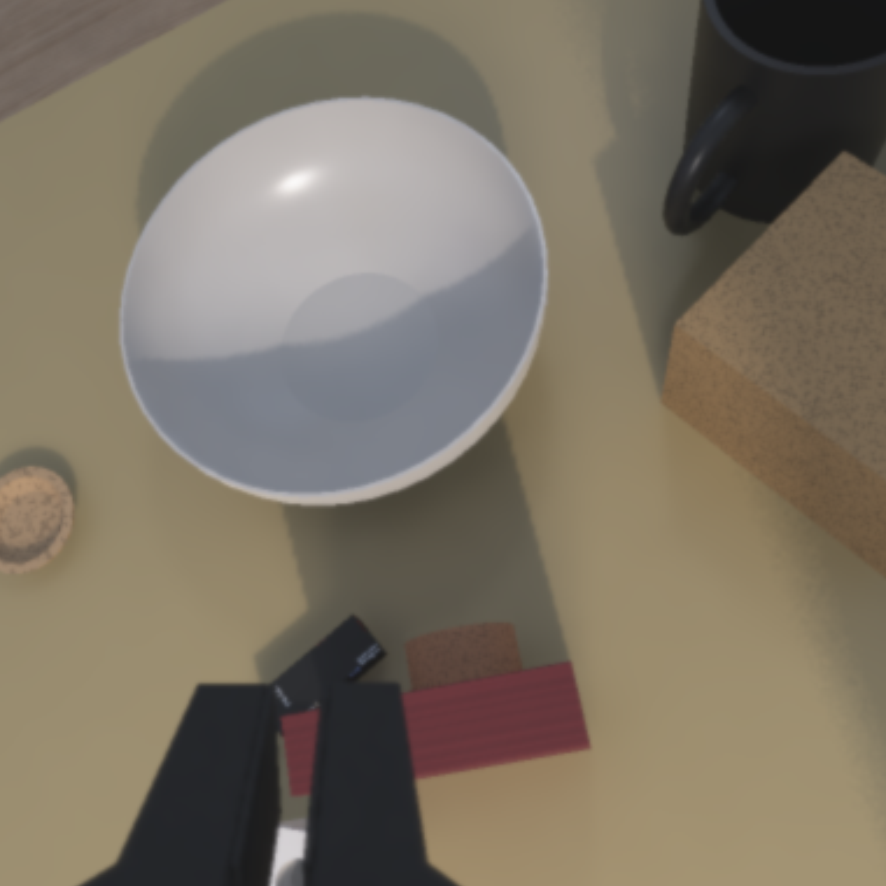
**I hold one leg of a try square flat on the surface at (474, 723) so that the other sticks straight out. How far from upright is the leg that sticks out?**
0°

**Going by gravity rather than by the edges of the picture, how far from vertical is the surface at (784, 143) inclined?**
1°

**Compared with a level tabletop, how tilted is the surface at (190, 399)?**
48°

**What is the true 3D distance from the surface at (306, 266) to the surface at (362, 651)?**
18.4 cm

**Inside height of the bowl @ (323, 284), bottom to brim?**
5.7 cm

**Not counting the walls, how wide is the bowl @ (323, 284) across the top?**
17.4 cm

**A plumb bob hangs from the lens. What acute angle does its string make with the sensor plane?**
69°

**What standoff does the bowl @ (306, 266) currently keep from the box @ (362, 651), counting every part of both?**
4.7 cm

